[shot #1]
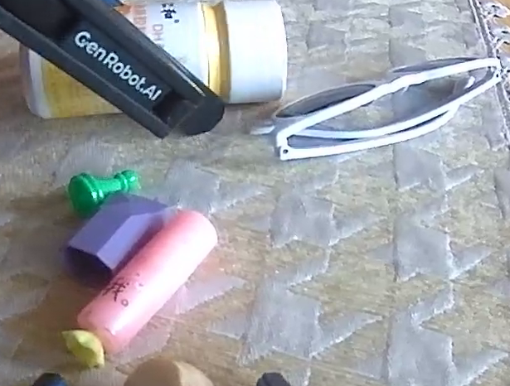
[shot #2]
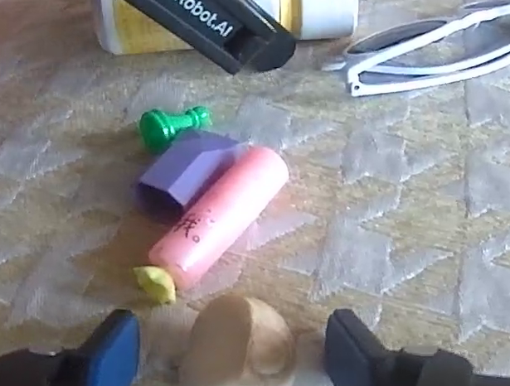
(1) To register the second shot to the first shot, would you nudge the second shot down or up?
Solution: Down
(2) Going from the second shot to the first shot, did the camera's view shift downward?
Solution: No
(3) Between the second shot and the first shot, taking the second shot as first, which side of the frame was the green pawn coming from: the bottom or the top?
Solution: The top
